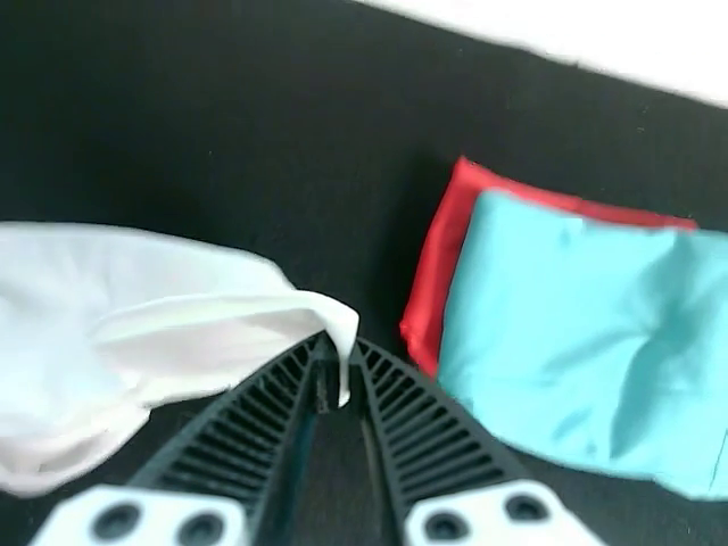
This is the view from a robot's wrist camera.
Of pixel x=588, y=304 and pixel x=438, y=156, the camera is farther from pixel x=438, y=156.
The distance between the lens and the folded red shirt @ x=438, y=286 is 295 mm.
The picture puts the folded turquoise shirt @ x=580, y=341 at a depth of 265 mm.
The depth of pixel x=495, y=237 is 279 mm.
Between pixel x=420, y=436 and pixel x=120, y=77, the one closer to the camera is pixel x=420, y=436.
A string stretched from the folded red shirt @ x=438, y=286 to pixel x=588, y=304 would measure 79 mm.
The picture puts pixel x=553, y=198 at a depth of 321 mm.
